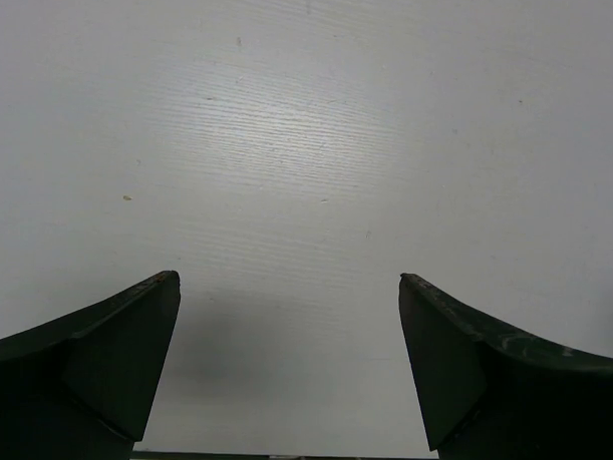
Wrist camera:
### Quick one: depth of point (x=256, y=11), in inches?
Point (x=256, y=11) sits about 12.5 inches away.

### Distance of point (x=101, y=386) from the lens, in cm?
9.3 centimeters or so.

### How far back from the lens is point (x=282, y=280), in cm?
Depth: 33.3 centimeters.

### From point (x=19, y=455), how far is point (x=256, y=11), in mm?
Straight line: 329 millimeters.

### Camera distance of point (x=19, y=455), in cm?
About 7.0 centimeters from the camera.

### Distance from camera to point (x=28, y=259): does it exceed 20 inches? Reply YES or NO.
NO

